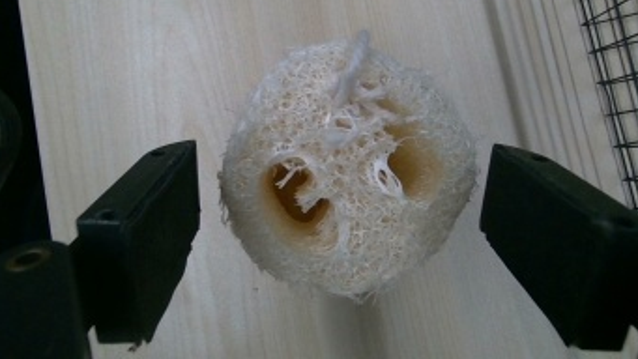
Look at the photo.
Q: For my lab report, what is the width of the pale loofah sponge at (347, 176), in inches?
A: 2.3
